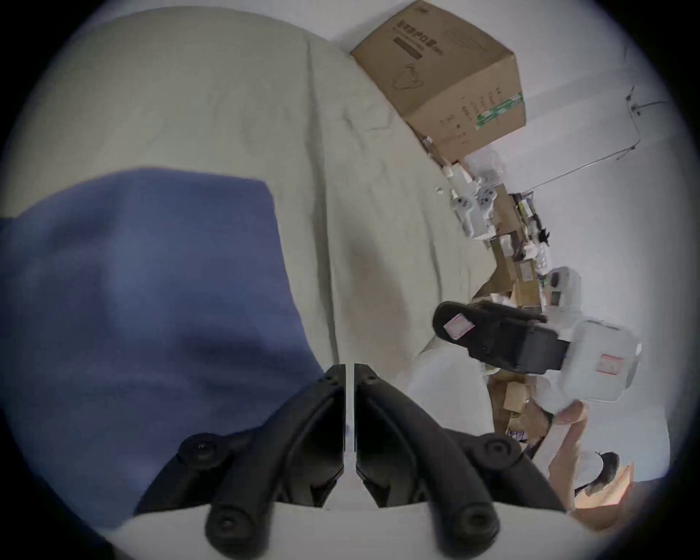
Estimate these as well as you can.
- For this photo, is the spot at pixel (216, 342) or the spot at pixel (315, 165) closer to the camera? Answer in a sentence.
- Of the spot at pixel (216, 342) and the spot at pixel (315, 165), the shallower in depth is the spot at pixel (216, 342).
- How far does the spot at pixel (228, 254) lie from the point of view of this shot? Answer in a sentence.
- From the lens, the spot at pixel (228, 254) is about 12.3cm away.
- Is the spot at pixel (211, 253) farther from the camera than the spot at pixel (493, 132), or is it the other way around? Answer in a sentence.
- Between the spot at pixel (211, 253) and the spot at pixel (493, 132), the one lying at greater depth is the spot at pixel (493, 132).
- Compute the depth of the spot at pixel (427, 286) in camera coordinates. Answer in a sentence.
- The spot at pixel (427, 286) lies at roughly 29.2cm from the camera.
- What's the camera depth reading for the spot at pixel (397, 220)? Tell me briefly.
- The camera depth at the spot at pixel (397, 220) is 28.5cm.
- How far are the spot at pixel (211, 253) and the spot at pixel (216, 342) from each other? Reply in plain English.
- Straight-line distance, the spot at pixel (211, 253) to the spot at pixel (216, 342): 5.6cm.
